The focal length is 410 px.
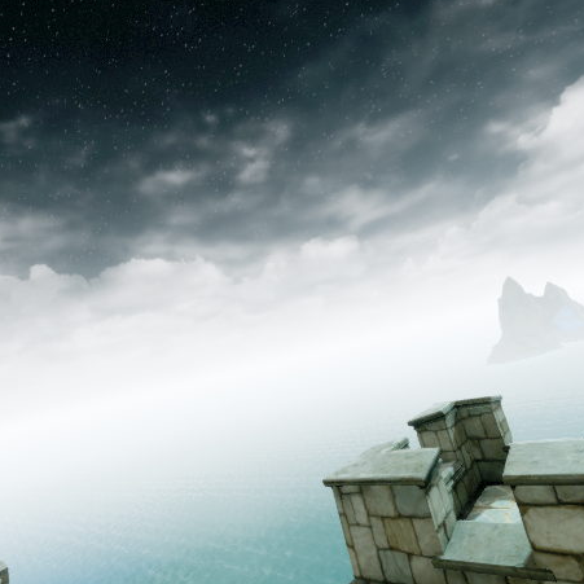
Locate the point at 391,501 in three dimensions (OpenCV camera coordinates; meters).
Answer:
(1.10, 2.38, 5.05)

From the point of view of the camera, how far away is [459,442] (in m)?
7.47

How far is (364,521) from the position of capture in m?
5.26

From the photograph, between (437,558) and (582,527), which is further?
(437,558)

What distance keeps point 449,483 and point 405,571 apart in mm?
2120

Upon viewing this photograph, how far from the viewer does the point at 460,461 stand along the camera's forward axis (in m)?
7.29

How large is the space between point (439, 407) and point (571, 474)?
12.9ft

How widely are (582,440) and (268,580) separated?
242 feet

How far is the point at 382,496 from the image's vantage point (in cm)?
511

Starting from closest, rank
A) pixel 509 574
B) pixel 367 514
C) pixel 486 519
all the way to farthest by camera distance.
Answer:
pixel 509 574 < pixel 367 514 < pixel 486 519

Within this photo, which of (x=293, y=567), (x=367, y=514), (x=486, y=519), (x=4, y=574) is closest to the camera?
(x=367, y=514)

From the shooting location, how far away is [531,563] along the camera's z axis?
426cm

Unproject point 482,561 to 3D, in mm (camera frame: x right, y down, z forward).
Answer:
(1849, 2651, 4488)

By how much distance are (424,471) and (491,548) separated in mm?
883

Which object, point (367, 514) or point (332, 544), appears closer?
point (367, 514)

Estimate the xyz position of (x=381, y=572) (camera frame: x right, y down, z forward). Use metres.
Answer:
(0.99, 3.22, 5.16)

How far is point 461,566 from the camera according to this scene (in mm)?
4564

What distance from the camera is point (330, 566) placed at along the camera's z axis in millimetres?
67051

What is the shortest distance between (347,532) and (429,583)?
39.1 inches

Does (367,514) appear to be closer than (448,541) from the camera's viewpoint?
No

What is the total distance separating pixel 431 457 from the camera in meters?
5.11

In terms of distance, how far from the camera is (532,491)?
4.16 metres

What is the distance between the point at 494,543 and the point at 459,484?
2.41 m
